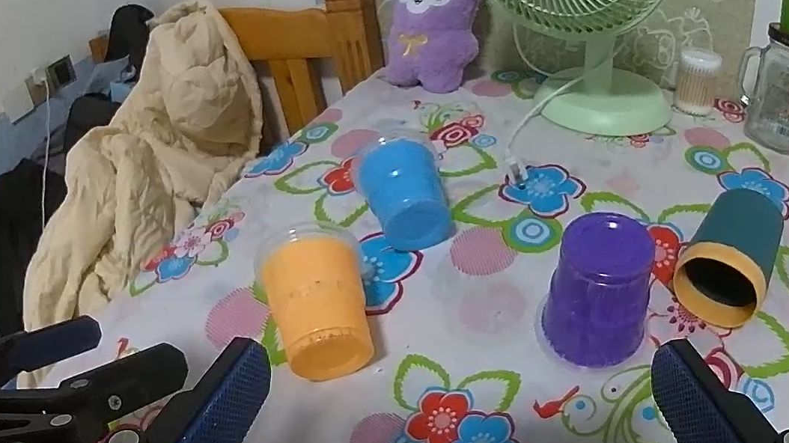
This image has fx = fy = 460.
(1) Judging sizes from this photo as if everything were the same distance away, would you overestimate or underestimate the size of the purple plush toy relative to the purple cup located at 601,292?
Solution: underestimate
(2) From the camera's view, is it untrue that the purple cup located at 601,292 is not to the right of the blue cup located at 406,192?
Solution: yes
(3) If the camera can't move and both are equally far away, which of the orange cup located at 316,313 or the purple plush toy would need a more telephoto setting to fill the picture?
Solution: the orange cup
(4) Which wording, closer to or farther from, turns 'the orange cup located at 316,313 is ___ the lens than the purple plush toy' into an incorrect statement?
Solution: farther from
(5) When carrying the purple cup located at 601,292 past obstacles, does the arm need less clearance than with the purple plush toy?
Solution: yes
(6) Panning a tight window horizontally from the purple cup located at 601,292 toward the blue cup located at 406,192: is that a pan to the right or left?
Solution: left
